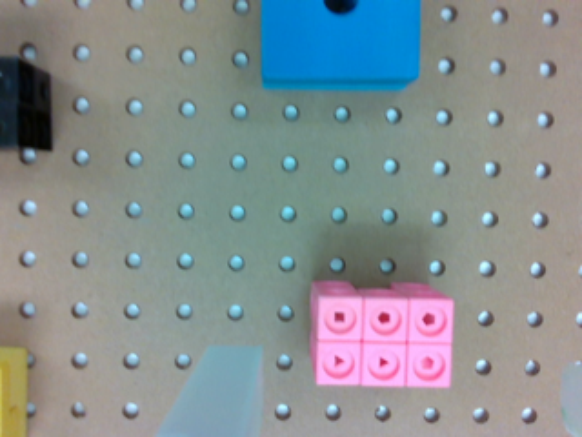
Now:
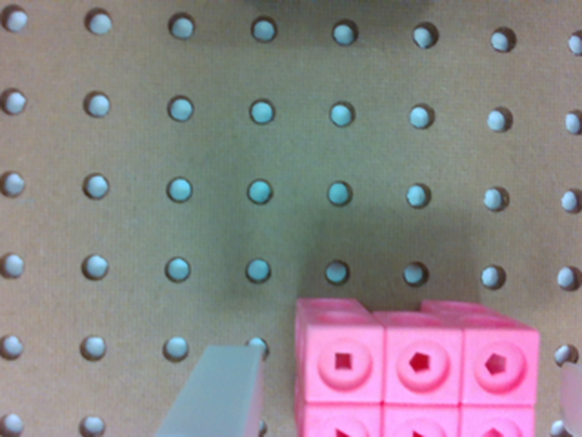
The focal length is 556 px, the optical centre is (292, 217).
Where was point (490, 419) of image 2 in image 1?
[425, 351]
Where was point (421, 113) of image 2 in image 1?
[390, 164]
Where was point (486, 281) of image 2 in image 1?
[432, 270]
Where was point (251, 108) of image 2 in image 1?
[283, 161]
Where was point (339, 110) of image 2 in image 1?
[338, 161]
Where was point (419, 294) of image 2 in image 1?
[389, 278]
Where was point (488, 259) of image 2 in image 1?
[433, 256]
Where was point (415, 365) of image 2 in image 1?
[381, 319]
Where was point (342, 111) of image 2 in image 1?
[340, 162]
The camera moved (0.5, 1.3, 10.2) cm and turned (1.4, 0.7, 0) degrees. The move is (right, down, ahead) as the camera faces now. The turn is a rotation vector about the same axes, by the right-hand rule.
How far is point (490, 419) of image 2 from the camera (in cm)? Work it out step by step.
Match in image 1: (425, 351)
Lens distortion: small
Corrected for the turn = (425, 351) rotated by (-1.4, -0.7, 0) degrees = (419, 365)
Disparity in x = 419 - 490 = -71 px
Pixels from centre = 419 - 292 = 127 px
Depth = (focal length · move right - pixels from centre · move ahead) / disparity = (556 · 0.5 - 127 · 10.2) / (-71) = (278 - 1295.4) / (-71) = -1017.4 / (-71) = 14.3 cm
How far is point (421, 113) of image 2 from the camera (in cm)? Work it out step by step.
Match in image 1: (390, 164)
Lens distortion: small
Corrected for the turn = (390, 164) rotated by (-1.4, -0.7, 0) degrees = (383, 178)
Disparity in y = 178 - 113 = 65 px
Pixels from centre = 178 - 217 = -39 px
Depth = (focal length · move down - pixels from centre · move ahead) / disparity = (556 · 1.3 - (-39) · 10.2) / 65 = (722.8 - (-397.8)) / 65 = 1120.6 / 65 = 17.2 cm
